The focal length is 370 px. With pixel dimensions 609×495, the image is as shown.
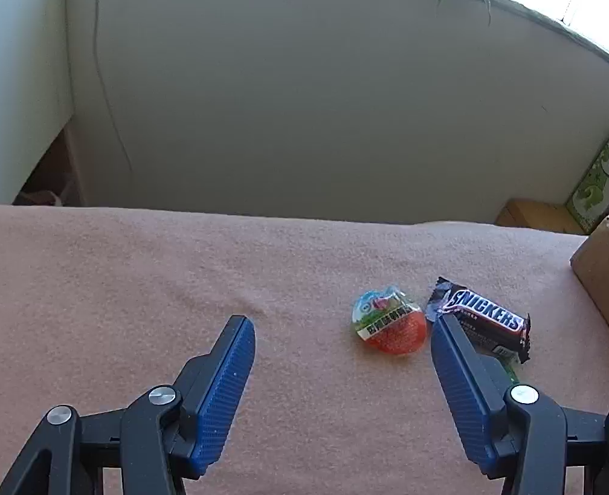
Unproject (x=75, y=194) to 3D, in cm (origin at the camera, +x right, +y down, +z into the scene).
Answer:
(-47.1, -9.9, 65.0)

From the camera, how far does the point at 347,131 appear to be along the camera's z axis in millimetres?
630

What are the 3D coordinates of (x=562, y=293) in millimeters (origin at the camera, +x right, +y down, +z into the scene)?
(215, 42, 257)

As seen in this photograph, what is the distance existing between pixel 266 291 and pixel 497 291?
16.9cm

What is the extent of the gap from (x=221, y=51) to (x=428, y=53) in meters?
0.33

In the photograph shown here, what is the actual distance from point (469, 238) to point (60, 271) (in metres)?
0.31

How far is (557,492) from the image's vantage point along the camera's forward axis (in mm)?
43

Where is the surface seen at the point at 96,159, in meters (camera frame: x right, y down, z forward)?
(-0.400, -0.159, 0.617)

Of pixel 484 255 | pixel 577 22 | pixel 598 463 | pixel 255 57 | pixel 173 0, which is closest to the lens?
pixel 598 463

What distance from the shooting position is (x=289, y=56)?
51.8 centimetres

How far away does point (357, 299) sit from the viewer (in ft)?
0.72

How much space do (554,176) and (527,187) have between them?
0.281 ft

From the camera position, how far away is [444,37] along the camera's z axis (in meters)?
0.51

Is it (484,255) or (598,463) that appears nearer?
(598,463)

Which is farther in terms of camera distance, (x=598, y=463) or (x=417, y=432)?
(x=417, y=432)

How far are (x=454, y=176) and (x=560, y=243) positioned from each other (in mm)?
463

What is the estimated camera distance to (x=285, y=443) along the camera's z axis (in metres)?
0.16

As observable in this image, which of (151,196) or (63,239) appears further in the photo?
(151,196)

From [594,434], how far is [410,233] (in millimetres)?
232

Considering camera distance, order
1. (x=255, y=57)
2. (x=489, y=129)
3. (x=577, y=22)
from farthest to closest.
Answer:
(x=577, y=22)
(x=489, y=129)
(x=255, y=57)

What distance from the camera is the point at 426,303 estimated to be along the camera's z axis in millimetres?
236

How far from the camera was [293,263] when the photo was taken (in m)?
0.24

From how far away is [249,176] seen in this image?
68.1cm
